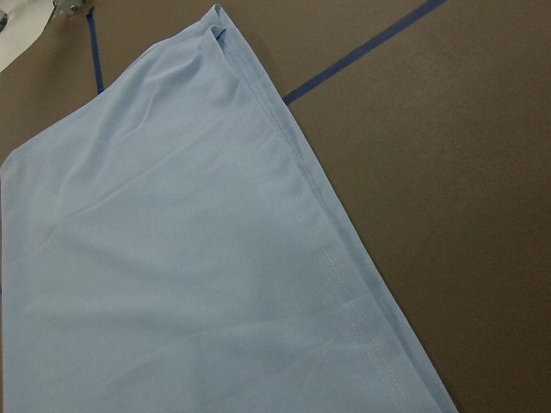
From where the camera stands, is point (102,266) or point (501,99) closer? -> point (501,99)
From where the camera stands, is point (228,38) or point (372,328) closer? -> point (372,328)
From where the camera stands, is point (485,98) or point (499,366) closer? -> point (499,366)
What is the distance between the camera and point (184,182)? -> roughly 363 mm
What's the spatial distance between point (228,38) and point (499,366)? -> roughly 366 mm
